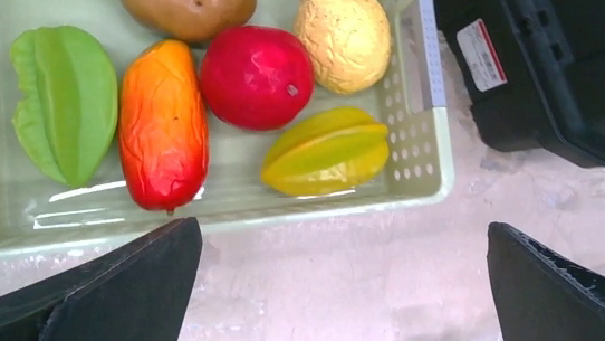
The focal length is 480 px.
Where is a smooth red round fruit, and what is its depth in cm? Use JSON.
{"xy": [256, 75], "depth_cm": 29.9}
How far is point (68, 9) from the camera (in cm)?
32.8
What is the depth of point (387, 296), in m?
0.390
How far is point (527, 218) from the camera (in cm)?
45.1
